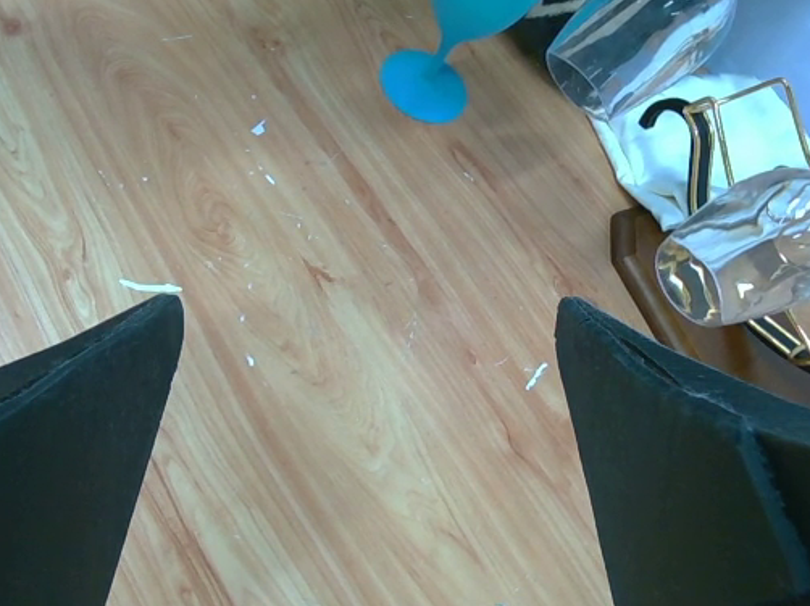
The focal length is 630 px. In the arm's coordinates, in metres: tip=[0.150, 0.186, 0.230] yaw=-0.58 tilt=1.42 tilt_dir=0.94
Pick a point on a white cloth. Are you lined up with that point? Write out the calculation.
White cloth: pixel (647, 158)
Going straight down, the gripper lands at: (242, 473)
Error right in the picture ≈ 0.301 m
Error up in the picture ≈ 0.267 m
Picture right, in the arm's axes = (cos(yaw), sin(yaw)) = (cos(-0.58), sin(-0.58)) = (0.836, -0.548)
Picture up, in the arm's axes = (-sin(yaw), cos(yaw)) = (0.548, 0.836)
Move = error right × picture right + error up × picture up = 0.301 × (0.836, -0.548) + 0.267 × (0.548, 0.836) = (0.398, 0.058) m
Target = tip + move = (0.150, 0.186) + (0.398, 0.058) = (0.548, 0.244) m
Length of the move = √(0.398² + 0.058²) = 0.402 m
Lined up (within 0.02 m)? 0.402 ≥ 0.02, so no
